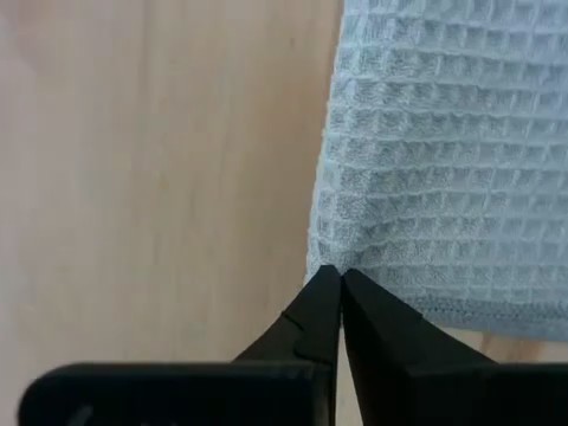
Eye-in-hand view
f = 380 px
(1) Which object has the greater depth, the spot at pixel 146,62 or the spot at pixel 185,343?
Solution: the spot at pixel 185,343
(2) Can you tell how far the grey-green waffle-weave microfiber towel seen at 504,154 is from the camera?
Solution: 4.1 inches
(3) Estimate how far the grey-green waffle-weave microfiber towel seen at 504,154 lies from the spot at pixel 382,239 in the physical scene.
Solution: 1.7 inches
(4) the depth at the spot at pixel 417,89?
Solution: 3.9 inches
